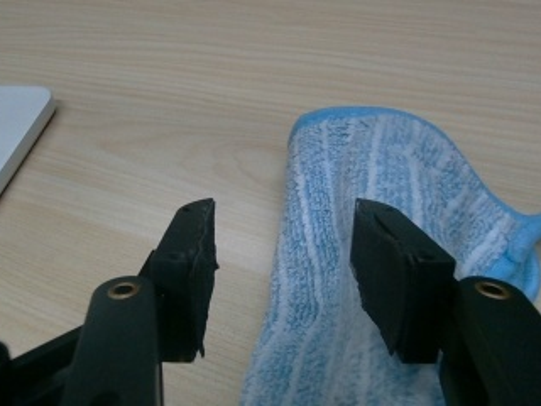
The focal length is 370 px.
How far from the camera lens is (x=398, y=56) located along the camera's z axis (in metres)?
0.268

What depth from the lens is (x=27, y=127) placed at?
0.736 feet

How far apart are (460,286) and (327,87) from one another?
0.674ft

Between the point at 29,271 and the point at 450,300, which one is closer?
the point at 450,300

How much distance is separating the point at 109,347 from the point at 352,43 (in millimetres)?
285

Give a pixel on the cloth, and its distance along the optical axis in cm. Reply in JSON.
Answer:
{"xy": [376, 178], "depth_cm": 13.7}

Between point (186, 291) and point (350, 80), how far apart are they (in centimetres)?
22.2

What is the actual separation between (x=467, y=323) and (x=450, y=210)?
0.286 ft

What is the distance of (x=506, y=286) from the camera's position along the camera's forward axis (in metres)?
0.069

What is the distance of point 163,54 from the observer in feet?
0.955

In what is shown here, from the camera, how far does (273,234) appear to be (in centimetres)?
18.3

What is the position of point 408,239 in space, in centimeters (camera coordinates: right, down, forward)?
(2.9, 0.8, 7.9)

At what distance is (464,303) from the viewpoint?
0.065m

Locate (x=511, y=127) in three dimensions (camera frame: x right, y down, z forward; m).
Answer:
(0.139, -0.044, 0.218)

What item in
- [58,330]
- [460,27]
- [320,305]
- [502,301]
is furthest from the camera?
[460,27]

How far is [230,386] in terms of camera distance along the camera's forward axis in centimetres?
14.3

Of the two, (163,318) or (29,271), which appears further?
(29,271)

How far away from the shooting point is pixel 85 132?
23.9cm
